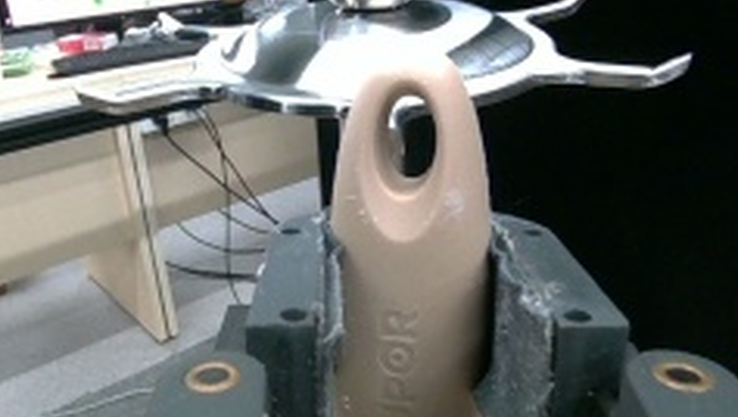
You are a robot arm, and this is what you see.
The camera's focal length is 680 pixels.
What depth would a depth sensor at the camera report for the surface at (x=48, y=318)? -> About 197.7 centimetres
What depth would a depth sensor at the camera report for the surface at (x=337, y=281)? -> About 9.2 centimetres
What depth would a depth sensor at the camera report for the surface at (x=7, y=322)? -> About 197.2 centimetres
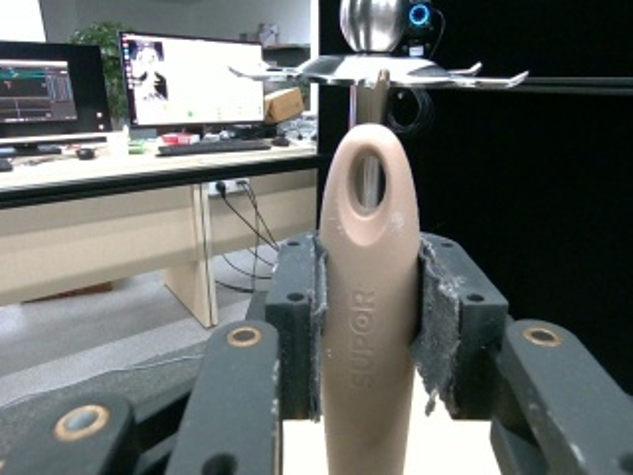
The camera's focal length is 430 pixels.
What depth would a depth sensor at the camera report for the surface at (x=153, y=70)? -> About 173.1 centimetres
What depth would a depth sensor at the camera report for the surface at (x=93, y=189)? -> About 102.1 centimetres
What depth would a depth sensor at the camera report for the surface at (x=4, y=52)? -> About 151.3 centimetres
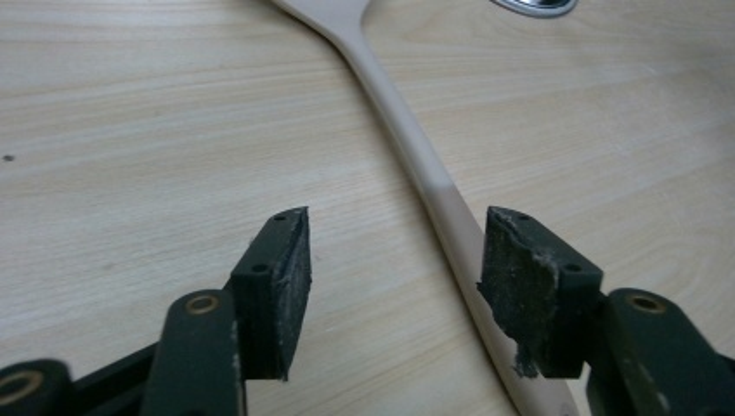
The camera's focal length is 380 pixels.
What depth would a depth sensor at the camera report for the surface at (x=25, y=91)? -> About 14.4 centimetres
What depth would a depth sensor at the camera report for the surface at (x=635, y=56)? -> About 31.2 centimetres
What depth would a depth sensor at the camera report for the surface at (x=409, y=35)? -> About 22.8 centimetres
